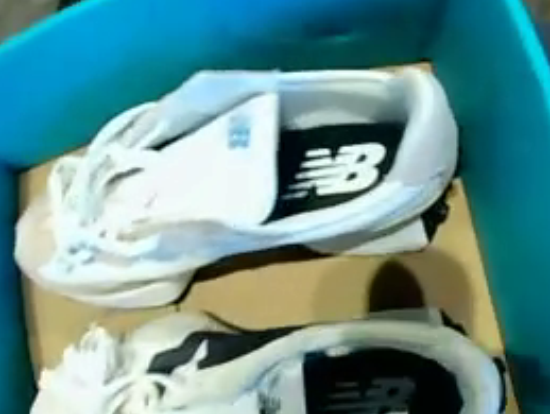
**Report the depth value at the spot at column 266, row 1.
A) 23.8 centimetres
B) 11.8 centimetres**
A

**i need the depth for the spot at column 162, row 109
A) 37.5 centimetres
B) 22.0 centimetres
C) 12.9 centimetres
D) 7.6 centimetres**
B

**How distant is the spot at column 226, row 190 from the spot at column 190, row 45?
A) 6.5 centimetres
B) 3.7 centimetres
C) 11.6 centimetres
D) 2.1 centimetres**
C

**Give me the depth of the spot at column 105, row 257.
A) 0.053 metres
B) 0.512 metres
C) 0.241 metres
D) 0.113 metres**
C

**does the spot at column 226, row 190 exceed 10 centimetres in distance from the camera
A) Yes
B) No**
A

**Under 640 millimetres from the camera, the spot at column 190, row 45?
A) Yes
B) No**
A

